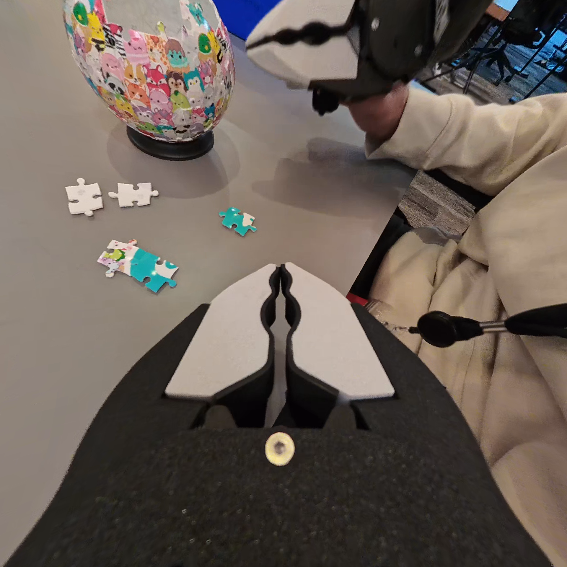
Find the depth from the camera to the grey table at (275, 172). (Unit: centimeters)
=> Approximately 29 centimeters.
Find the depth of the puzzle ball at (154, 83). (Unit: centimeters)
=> Approximately 18 centimeters.
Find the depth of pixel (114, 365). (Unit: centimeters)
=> Approximately 16 centimeters.
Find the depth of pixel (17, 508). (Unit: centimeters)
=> Approximately 12 centimeters.
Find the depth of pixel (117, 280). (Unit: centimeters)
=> Approximately 19 centimeters.
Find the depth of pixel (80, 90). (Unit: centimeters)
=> Approximately 27 centimeters.
